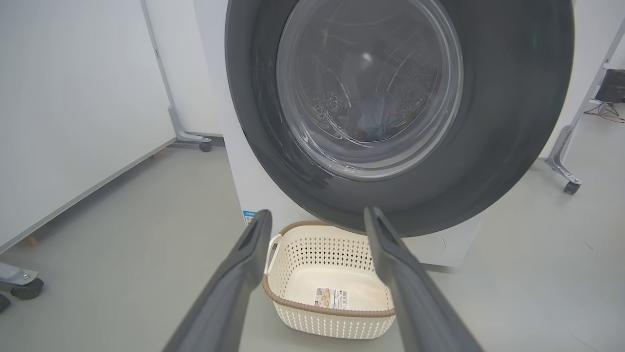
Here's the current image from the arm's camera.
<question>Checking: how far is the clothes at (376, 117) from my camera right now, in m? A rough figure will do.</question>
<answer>0.55 m.</answer>
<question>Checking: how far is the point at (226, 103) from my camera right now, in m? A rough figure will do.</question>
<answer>0.52 m.</answer>
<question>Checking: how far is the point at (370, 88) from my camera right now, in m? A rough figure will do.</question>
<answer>0.51 m.</answer>
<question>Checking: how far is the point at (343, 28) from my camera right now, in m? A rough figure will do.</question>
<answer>0.44 m.</answer>
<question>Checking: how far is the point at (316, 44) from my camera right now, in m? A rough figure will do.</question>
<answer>0.46 m.</answer>
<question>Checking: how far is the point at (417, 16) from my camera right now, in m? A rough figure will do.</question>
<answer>0.37 m.</answer>
